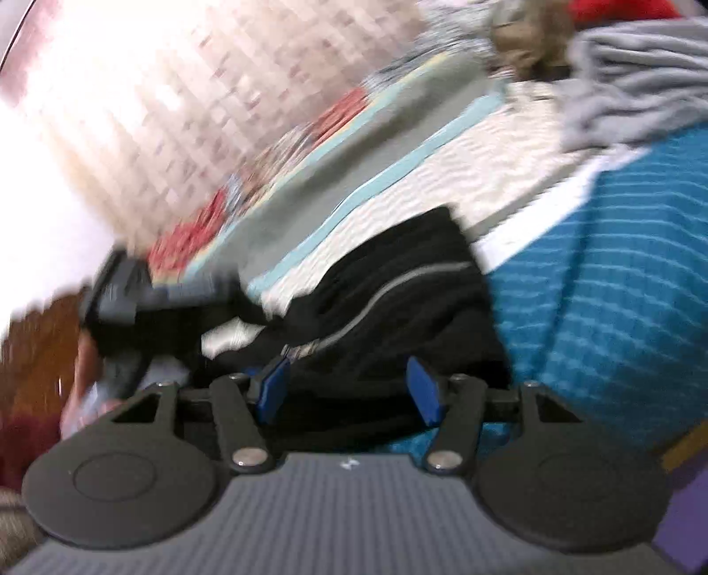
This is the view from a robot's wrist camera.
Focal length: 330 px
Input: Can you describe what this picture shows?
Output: A wrist or hand-held camera looks over its gripper at a black garment lying on colourful bedding, with more fabric piled up behind it and another dark device at the left.
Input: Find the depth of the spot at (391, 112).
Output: 22.7 in
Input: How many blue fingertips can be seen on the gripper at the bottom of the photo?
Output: Two
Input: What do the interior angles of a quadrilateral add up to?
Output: 360 degrees
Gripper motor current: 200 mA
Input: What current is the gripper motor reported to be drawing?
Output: 200 mA
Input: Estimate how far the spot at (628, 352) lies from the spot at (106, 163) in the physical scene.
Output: 80.1 in
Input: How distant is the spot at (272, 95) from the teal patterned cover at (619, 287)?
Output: 55.6 in
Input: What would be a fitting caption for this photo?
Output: A gripper reaches toward a dark piece of clothing on a bed.
